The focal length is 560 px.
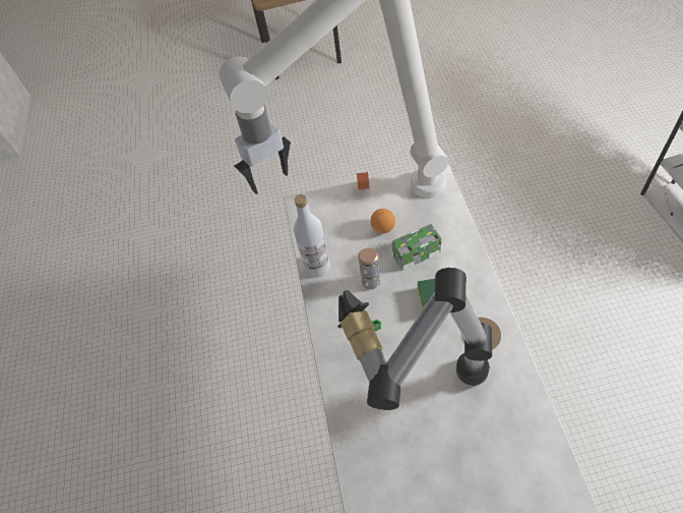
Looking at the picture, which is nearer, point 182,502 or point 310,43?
point 310,43

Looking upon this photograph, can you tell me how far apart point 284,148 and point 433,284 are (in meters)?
0.54

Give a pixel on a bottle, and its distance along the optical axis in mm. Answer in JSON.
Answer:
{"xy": [310, 240], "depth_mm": 1474}

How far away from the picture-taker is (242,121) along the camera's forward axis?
1.29 metres

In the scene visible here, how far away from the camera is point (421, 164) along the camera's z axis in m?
1.64

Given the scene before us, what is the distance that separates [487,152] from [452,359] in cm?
164.5

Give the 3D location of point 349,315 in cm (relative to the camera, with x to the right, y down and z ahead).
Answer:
(1.6, 11.7, 112.3)

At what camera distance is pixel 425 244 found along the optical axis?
61.16 inches

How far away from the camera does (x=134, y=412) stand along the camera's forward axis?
87.16 inches

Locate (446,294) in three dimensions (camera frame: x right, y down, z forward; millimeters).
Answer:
(202, 73, 1067)

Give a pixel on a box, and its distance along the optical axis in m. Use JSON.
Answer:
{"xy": [417, 246], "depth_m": 1.552}

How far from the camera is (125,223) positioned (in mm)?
2771

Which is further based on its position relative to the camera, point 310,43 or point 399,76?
point 399,76

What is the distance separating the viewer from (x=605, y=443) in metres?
1.95

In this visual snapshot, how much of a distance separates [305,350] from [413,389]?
3.098 ft

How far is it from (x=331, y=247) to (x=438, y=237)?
12.64 inches

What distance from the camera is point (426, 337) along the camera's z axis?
3.519 ft

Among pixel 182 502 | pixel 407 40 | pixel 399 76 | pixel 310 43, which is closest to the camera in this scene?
pixel 310 43

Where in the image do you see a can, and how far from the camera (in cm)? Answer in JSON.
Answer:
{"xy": [369, 268], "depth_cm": 148.4}

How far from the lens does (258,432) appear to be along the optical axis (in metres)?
2.12
